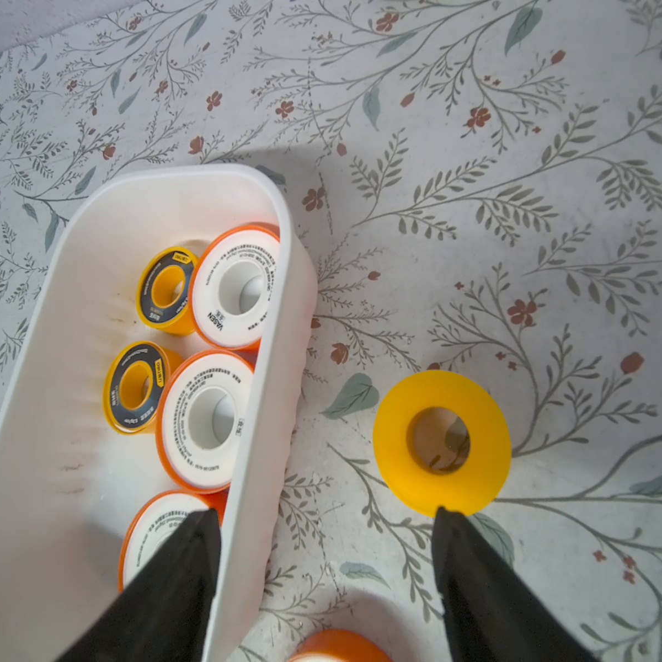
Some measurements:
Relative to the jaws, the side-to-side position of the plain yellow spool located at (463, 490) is two inches to the right.
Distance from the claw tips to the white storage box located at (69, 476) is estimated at nine inches.
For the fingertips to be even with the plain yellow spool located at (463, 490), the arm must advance two inches.
